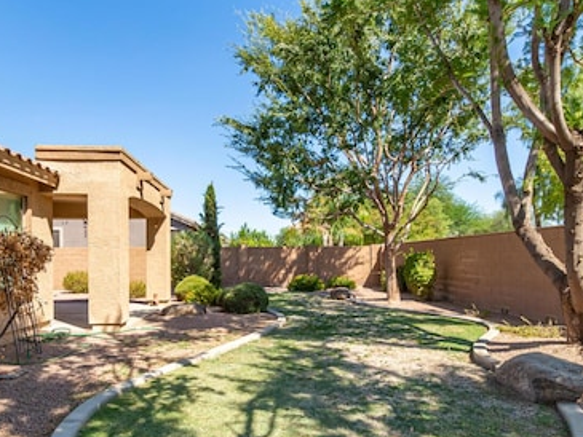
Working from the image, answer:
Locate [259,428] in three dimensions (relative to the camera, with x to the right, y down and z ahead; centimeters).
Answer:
(-29, 186, 351)

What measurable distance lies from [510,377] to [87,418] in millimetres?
4381

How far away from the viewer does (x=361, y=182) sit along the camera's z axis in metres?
15.1

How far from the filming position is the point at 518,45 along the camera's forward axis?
9171 millimetres

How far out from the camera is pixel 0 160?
6234mm

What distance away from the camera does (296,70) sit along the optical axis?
14.7 metres

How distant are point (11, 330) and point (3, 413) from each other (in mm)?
3505

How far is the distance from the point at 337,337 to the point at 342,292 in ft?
27.4

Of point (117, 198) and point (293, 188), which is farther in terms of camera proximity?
point (293, 188)

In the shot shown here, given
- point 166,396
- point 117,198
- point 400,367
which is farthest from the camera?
point 117,198

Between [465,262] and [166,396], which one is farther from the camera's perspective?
[465,262]

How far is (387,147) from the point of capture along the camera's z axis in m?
15.5

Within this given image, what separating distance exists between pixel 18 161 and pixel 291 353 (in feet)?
17.8

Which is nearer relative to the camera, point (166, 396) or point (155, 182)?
point (166, 396)

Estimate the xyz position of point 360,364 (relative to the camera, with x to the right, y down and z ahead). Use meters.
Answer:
(0.95, 2.08, 5.81)

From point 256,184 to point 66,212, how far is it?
703 centimetres

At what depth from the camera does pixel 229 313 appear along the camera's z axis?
11191mm

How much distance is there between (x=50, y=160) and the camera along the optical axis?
8.15 metres

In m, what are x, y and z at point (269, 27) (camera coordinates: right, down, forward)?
(-0.86, -6.58, 15.39)

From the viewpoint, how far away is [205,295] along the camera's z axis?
479 inches

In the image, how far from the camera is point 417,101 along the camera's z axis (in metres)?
14.3

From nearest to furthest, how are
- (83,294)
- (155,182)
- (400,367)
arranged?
(400,367), (155,182), (83,294)

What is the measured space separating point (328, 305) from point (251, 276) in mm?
8353
